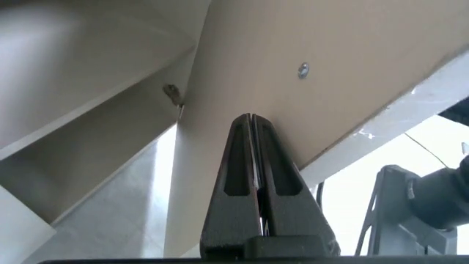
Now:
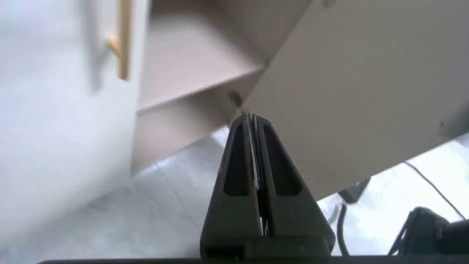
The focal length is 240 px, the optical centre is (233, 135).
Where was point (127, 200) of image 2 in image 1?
[68, 248]
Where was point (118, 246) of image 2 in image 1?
out of view
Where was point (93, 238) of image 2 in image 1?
out of view
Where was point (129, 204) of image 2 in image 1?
[72, 251]
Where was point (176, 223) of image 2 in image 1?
[139, 254]
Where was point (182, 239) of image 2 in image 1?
out of view
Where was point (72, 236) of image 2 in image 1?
out of view
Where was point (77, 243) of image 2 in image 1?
out of view
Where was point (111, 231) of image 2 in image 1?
out of view
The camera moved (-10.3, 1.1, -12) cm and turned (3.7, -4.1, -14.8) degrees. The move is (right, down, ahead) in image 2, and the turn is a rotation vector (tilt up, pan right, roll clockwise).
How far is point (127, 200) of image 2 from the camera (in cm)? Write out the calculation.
Match in image 1: (68, 248)
Lens distortion: small
Without the rotation = (68, 248) rotated by (-3.7, 4.1, 14.8) degrees = (64, 218)
Disparity in x = 64 − 127 = -63 px
Pixels from centre = 64 − 233 = -169 px
Depth = (focal length × move right − pixels from centre × move ahead) / disparity = (240 × (-10.3) − (-169) × (-12)) / (-63) = (-2472 − 2028) / (-63) = -4500 / (-63) = 71.4 cm
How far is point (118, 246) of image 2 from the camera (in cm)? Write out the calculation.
Match in image 1: out of view, so can't triangulate
Estimated depth ≈ 64.9 cm
